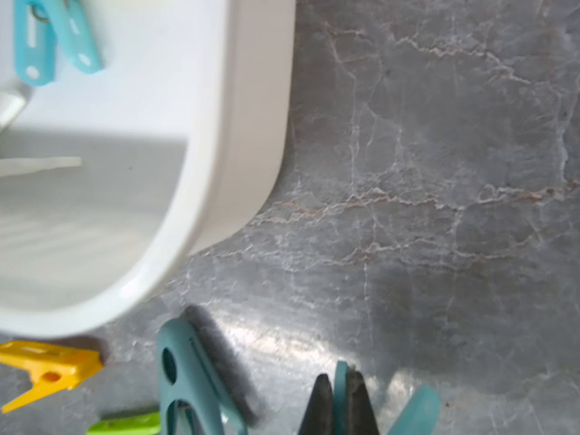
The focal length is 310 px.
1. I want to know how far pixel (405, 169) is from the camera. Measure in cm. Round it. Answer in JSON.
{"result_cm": 11}
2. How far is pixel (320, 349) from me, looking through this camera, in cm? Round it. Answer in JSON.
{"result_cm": 12}
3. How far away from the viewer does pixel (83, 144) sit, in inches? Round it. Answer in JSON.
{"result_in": 6}
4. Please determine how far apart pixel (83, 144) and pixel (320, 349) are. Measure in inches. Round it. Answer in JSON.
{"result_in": 5}
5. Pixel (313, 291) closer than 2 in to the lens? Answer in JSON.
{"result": false}
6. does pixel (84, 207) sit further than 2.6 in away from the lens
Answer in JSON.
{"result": true}
